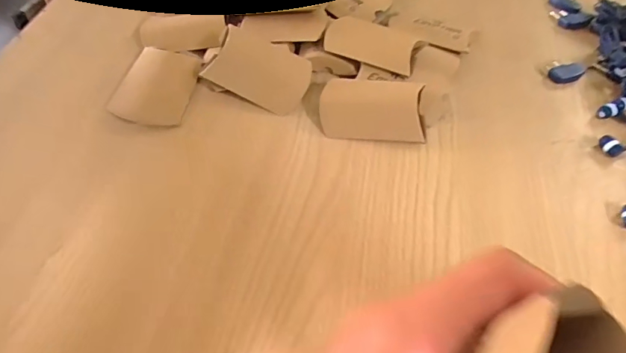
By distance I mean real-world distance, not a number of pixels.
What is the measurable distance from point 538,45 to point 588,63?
0.164 ft

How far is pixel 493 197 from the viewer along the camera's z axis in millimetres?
332

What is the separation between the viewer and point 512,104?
396mm

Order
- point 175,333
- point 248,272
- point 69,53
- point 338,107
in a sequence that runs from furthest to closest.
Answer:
1. point 69,53
2. point 338,107
3. point 248,272
4. point 175,333

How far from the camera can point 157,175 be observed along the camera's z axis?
331mm

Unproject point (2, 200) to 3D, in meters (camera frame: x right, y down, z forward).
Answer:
(-0.219, 0.017, 0.307)

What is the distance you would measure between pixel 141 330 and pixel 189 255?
0.053 m

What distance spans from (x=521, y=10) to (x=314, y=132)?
0.985 feet

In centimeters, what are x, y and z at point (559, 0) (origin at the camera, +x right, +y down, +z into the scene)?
(28.0, -19.9, 49.4)

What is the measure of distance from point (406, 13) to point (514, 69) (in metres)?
0.123

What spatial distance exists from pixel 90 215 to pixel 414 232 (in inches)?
9.12

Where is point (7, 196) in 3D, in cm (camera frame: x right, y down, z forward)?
(-21.7, 1.4, 31.0)

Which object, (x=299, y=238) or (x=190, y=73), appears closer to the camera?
(x=299, y=238)

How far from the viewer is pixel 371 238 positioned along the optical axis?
1.008ft

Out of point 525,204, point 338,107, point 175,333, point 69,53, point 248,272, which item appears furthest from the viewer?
point 69,53

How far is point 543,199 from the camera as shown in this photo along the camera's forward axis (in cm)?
33.3

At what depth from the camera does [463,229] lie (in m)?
0.315

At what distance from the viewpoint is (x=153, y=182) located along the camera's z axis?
0.328 m

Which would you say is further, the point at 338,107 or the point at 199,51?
the point at 199,51

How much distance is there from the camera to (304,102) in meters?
0.382

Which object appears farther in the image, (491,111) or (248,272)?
(491,111)

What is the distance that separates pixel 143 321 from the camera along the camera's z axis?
26.5cm
